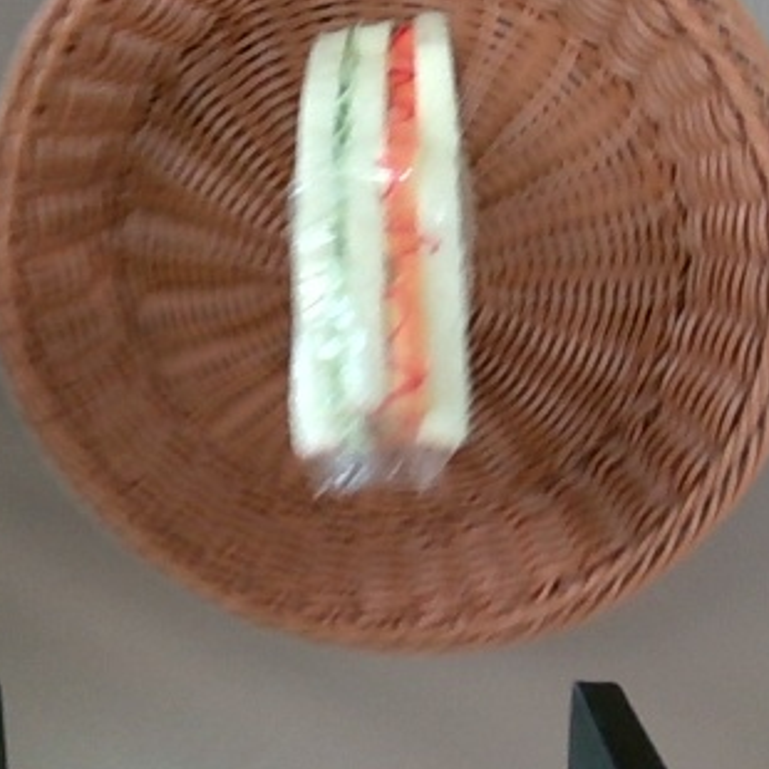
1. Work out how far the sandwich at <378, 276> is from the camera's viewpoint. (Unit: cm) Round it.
28 centimetres
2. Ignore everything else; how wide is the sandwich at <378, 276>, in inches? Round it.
2 inches
